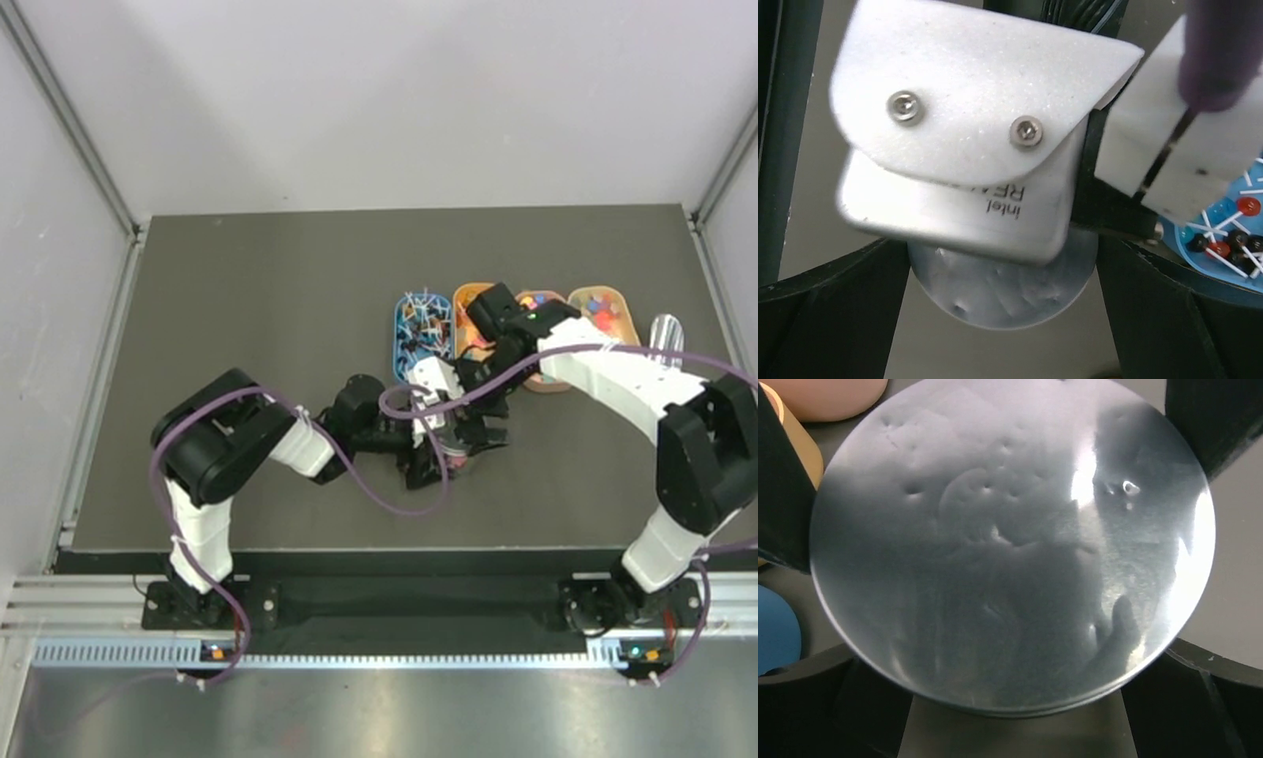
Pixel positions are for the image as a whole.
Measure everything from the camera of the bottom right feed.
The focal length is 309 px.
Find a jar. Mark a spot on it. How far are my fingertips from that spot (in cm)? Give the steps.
Where the fingertips would meet: pixel (1016, 609), depth ≈ 14.9 cm
Jar: pixel (1011, 537), depth ≈ 6.8 cm
Forward = object depth - fingertip depth = 6.8 - 14.9 = -8.1 cm
Right of the fingertips ≈ -0.2 cm
Down from the fingertips ≈ -2.6 cm
Total distance = √(forward² + right² + down²) = √((-8.1)² + (-0.2)² + (-2.6)²) = 8.5 cm
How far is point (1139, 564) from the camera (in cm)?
6.6
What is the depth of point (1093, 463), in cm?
7.1
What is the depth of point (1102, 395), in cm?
7.6
